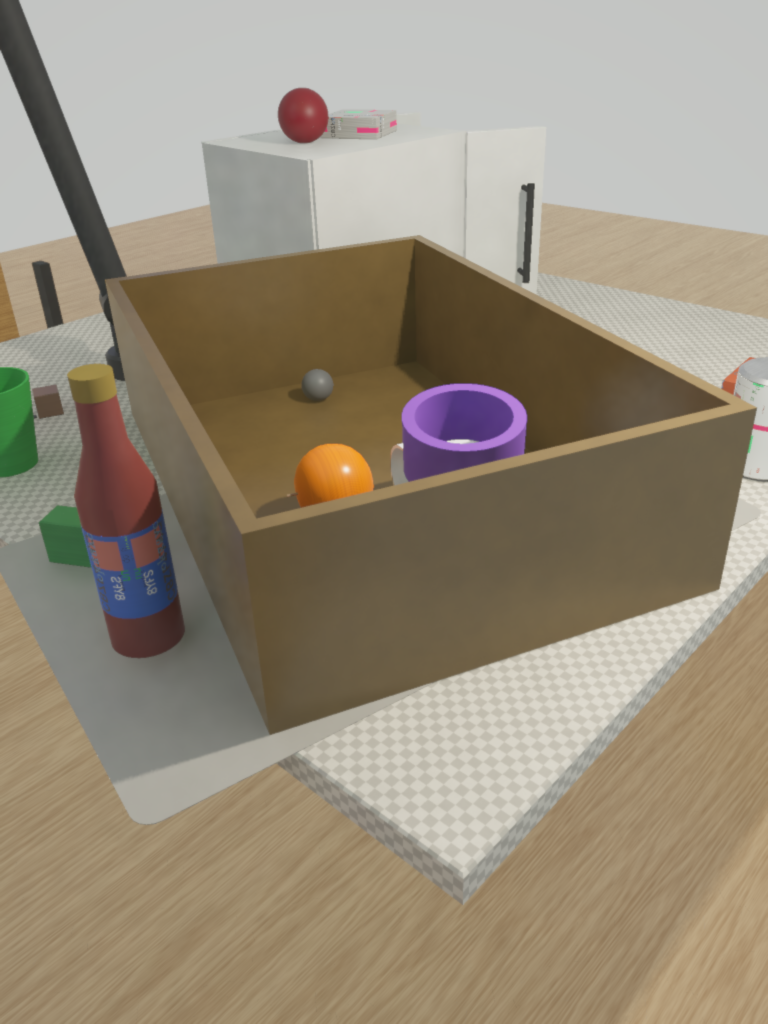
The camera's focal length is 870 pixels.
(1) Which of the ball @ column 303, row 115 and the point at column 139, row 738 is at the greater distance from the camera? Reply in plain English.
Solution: The ball @ column 303, row 115 is further.
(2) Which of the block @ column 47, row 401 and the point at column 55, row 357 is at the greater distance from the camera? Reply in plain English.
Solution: The point at column 55, row 357 is further.
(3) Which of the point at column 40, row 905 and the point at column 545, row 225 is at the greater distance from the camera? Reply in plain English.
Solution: The point at column 545, row 225 is further.
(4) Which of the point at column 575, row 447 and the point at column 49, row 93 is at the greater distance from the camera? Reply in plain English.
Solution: The point at column 49, row 93 is further.
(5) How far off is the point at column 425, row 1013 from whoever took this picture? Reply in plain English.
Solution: 123.3 cm or so.
